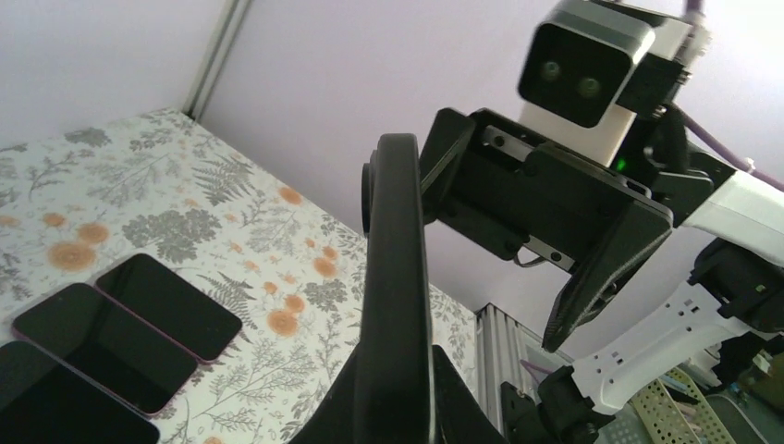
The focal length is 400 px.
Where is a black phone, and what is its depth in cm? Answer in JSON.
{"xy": [104, 342], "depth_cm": 36.8}
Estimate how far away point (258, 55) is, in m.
0.727
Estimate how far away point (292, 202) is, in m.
0.732
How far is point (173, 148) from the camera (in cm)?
64.6
